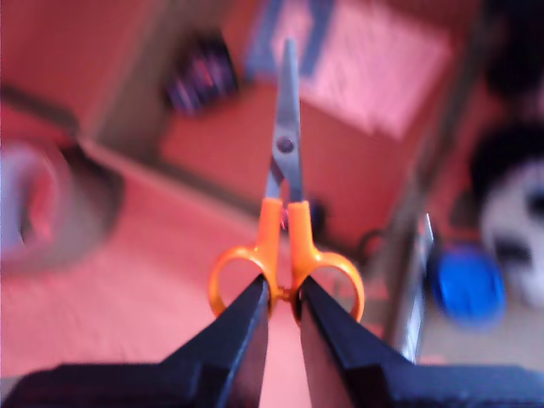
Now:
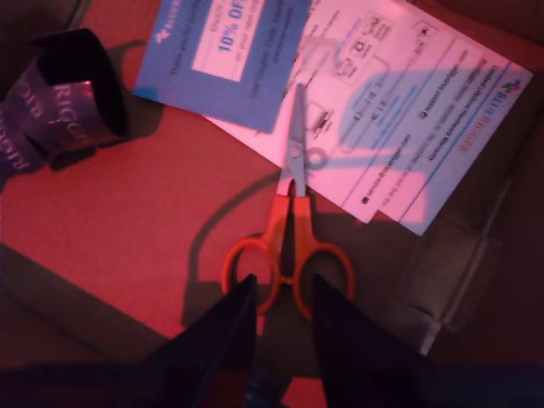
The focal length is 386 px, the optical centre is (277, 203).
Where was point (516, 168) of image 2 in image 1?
[455, 109]
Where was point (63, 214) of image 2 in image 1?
[205, 152]
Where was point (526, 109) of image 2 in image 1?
[459, 79]
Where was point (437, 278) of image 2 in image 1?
[414, 169]
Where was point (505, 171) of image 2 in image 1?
[449, 111]
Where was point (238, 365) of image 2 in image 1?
on the gripper
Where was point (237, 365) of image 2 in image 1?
on the gripper
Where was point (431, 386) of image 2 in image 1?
on the gripper
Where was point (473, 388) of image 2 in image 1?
on the gripper
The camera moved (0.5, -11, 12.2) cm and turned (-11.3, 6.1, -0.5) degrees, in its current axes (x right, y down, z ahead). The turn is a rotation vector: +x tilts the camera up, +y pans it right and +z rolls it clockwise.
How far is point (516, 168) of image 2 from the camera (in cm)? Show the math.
Same point in image 1: (455, 109)
Lens distortion: small
Without the rotation = (455, 109) rotated by (11.3, -6.1, 0.5) degrees = (419, 31)
Shift in y = 31 - 168 = -137 px
Pixels from centre = 31 - 203 = -172 px
Depth = (focal length * move down - pixels from centre * move ahead) / shift = (386 * (-11) - (-172) * 12.2) / (-137) = (-4246 - (-2098.4)) / (-137) = -2147.6 / (-137) = 15.7 cm
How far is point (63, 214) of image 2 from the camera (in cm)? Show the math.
Same point in image 1: (205, 152)
Lens distortion: small
Without the rotation = (205, 152) rotated by (11.3, -6.1, 0.5) degrees = (158, 68)
Shift in y = 68 - 214 = -146 px
Pixels from centre = 68 - 203 = -135 px
Depth = (focal length * move down - pixels from centre * move ahead) / shift = (386 * (-11) - (-135) * 12.2) / (-146) = (-4246 - (-1647)) / (-146) = -2599 / (-146) = 17.8 cm
